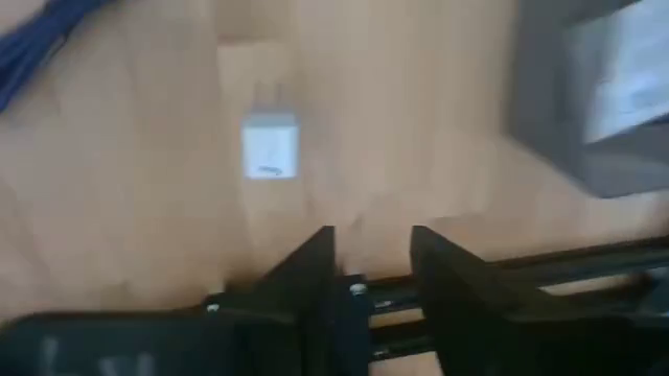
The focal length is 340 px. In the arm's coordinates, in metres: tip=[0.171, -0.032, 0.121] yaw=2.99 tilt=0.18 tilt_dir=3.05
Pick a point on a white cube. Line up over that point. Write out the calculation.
White cube: at (272, 149)
Spot straight below the gripper: (313, 143)
Error right in the picture ~ -0.029 m
Error up in the picture ~ 0.005 m
Picture right, in the arm's axes = (cos(yaw), sin(yaw)) = (cos(2.99), sin(2.99)) = (-0.989, 0.151)
Picture up, in the arm's axes = (-sin(yaw), cos(yaw)) = (-0.151, -0.989)
Move = error right * picture right + error up * picture up = -0.029 * (-0.989, 0.151) + 0.005 * (-0.151, -0.989) = (0.028, -0.009) m
Target = tip + move = (0.171, -0.032) + (0.028, -0.009) = (0.199, -0.041) m
Length of the move = sqrt(0.028**2 + (-0.009)**2) = 0.029 m
Already lined up (within 0.02 m)? 0.029 >= 0.02, so no
